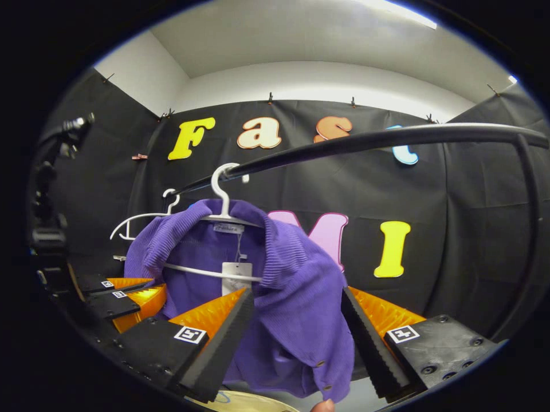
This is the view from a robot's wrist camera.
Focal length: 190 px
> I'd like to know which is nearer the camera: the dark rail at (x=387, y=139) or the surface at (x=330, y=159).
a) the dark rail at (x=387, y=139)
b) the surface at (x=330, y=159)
a
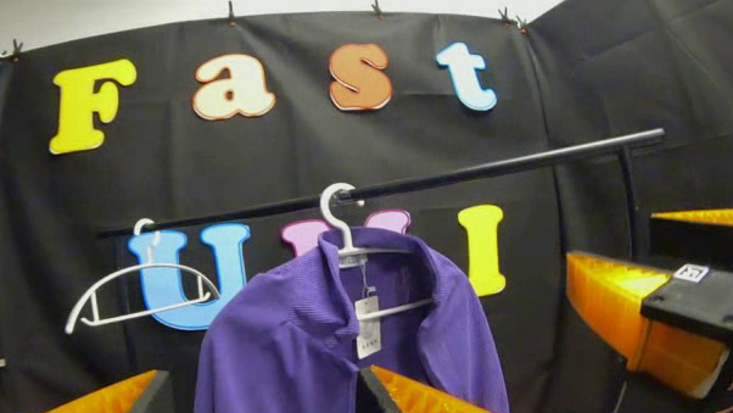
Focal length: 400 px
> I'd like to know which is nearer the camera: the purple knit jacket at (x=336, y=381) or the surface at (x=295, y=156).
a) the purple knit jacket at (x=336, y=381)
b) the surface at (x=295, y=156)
a
